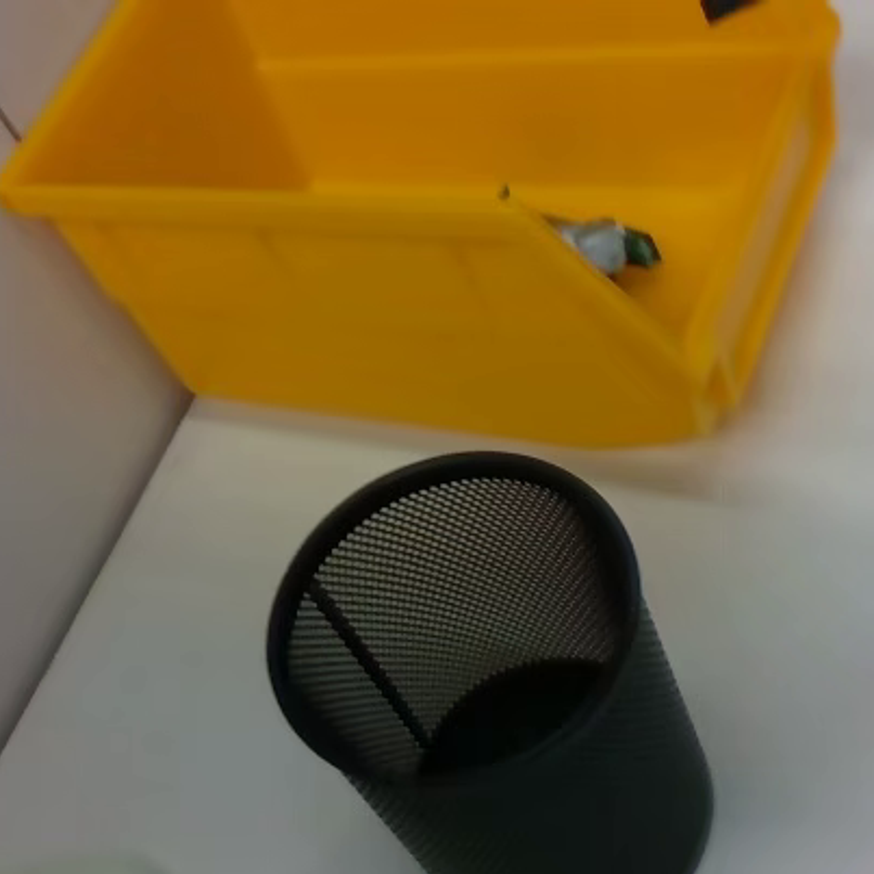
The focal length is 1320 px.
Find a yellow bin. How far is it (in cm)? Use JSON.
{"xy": [330, 239], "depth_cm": 36.6}
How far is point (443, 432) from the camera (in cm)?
44.5
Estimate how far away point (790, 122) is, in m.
0.38
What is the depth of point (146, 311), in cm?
45.3
